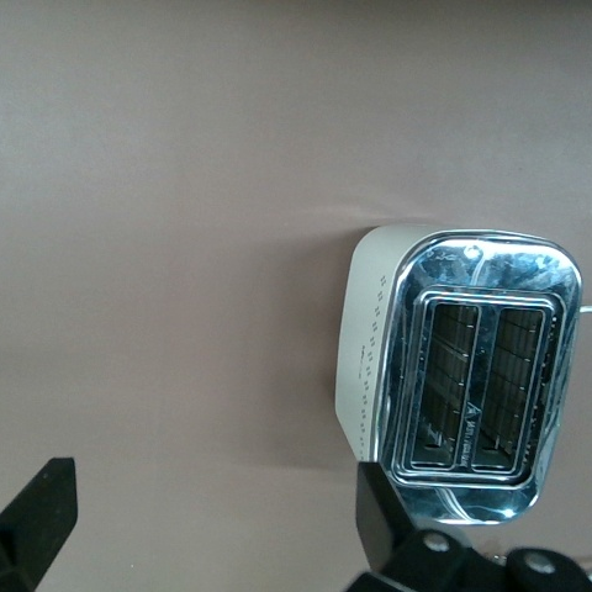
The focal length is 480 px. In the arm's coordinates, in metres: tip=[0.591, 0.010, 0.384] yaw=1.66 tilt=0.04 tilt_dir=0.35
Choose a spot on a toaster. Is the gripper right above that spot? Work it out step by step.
Toaster: pixel (459, 358)
Where the gripper would land: (235, 297)
Gap right in the image ≈ 0.186 m
Gap up in the image ≈ -0.028 m
Image right, in the arm's axes = (cos(yaw), sin(yaw)) = (cos(1.66), sin(1.66)) = (-0.089, 0.996)
Image up, in the arm's axes = (-sin(yaw), cos(yaw)) = (-0.996, -0.089)
Move = gap right · image right + gap up · image up = 0.186 · (-0.089, 0.996) + (-0.028) · (-0.996, -0.089) = (0.011, 0.188) m
Target = tip + move = (0.591, 0.010) + (0.011, 0.188) = (0.602, 0.198) m
Distance to move = √(0.011² + 0.188²) = 0.188 m
Lined up (within 0.02 m)? 0.188 ≥ 0.02, so no
